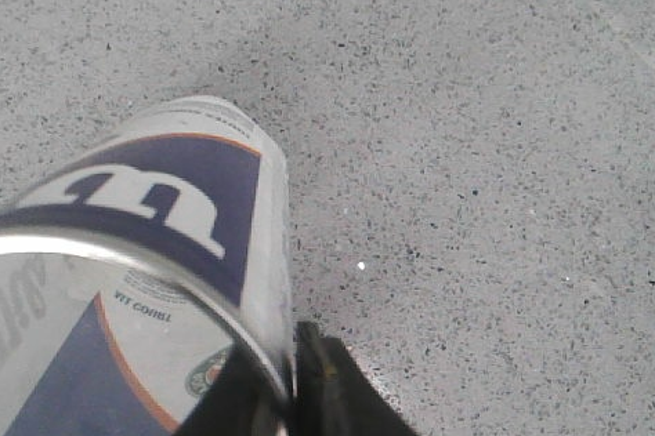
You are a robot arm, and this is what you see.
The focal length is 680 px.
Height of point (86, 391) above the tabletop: 0.142 m
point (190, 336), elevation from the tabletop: 0.130 m
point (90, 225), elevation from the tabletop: 0.201 m
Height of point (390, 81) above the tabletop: 0.000 m
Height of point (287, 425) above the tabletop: 0.197 m
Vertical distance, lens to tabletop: 0.305 m
